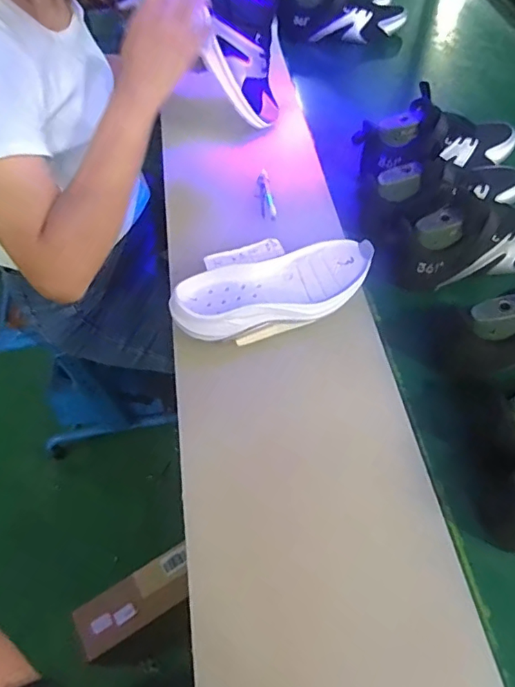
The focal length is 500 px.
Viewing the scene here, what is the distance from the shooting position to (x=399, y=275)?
2.082 feet

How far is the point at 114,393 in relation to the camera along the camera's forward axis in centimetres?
112.6

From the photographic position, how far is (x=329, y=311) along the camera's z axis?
567mm

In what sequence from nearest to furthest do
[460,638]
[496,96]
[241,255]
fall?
[460,638] < [241,255] < [496,96]

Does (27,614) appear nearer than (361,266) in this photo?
No

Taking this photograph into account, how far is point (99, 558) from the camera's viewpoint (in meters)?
1.224

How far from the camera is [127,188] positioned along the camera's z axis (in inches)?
21.55

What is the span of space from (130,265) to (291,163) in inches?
12.25

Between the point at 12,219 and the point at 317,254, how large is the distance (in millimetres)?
336

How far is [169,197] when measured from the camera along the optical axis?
0.710 metres

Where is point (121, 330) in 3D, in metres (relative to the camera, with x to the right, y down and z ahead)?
(-0.221, -0.025, 0.833)

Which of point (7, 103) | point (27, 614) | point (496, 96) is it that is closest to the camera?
point (7, 103)

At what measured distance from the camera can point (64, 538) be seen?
4.084 ft

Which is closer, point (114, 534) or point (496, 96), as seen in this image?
point (496, 96)

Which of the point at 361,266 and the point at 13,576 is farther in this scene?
the point at 13,576

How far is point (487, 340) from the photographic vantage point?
54.1 cm

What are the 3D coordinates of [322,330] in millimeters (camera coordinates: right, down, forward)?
(74, -17, 573)

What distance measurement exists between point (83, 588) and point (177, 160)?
3.214ft

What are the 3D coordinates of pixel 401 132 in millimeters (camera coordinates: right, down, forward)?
(211, -312, 711)

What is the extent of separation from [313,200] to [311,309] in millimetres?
208

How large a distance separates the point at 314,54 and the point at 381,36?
14.5 centimetres

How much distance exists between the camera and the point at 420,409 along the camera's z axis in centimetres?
57.2

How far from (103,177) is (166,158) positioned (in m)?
0.269
